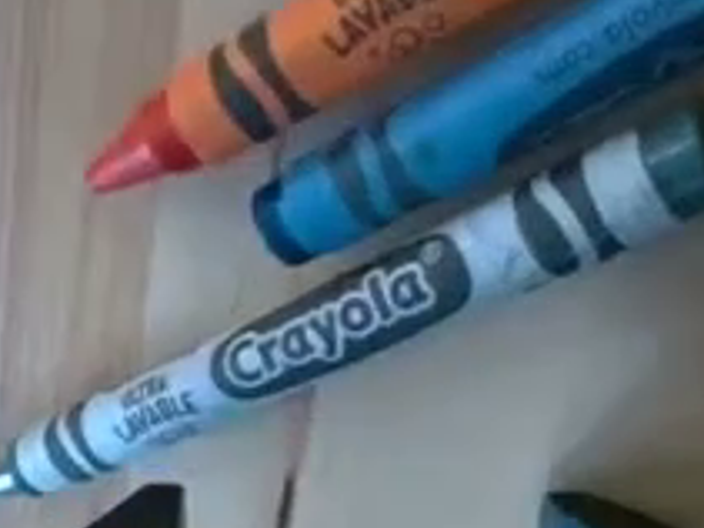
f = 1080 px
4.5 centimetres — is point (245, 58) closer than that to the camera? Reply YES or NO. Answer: NO
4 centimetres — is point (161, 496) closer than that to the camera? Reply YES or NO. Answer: NO
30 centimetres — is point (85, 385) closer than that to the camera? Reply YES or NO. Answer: YES
